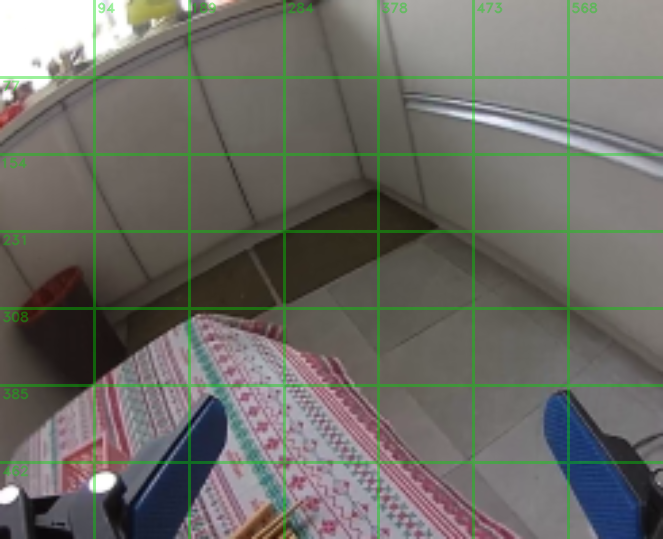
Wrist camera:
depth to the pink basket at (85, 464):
32cm
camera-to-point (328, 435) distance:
37cm
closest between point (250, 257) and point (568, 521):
point (568, 521)
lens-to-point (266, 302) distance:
106cm
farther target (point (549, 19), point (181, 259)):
point (181, 259)
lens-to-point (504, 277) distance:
85cm
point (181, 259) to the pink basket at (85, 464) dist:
97cm
